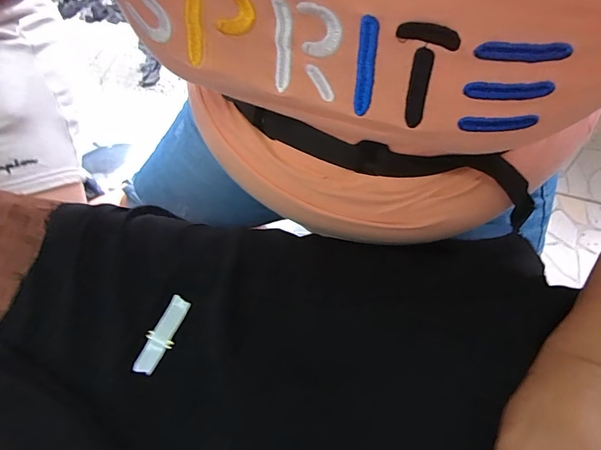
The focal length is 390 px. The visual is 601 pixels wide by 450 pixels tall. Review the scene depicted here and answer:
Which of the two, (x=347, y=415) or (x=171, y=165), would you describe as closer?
(x=347, y=415)

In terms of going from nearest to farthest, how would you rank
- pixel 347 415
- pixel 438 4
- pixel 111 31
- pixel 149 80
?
pixel 438 4 < pixel 347 415 < pixel 149 80 < pixel 111 31

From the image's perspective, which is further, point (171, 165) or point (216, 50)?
point (171, 165)

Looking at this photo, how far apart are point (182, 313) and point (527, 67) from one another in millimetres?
236

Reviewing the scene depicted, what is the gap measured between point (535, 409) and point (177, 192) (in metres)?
0.432

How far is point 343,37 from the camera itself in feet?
0.525

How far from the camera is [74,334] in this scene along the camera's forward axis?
0.264 m

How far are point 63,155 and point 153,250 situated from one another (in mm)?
394

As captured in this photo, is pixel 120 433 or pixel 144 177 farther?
pixel 144 177

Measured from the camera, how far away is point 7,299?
28.3cm

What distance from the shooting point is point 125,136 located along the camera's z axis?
4.079 ft

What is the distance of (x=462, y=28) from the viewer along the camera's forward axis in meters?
0.136

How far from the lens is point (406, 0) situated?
0.138 m

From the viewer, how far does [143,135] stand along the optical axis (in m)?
1.263

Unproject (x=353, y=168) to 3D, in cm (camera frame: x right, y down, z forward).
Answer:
(3.6, -3.8, 25.9)

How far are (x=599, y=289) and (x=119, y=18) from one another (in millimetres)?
1626

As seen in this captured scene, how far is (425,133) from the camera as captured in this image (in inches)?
6.99

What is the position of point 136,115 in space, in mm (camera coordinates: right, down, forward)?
(-507, -343, 1264)

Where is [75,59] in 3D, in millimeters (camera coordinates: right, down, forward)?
(-710, -529, 1306)

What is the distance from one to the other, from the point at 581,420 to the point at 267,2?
9.46 inches

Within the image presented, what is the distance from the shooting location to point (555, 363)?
203 mm

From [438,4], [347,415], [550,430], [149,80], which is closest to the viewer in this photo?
[438,4]

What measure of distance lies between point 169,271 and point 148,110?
1.139 metres
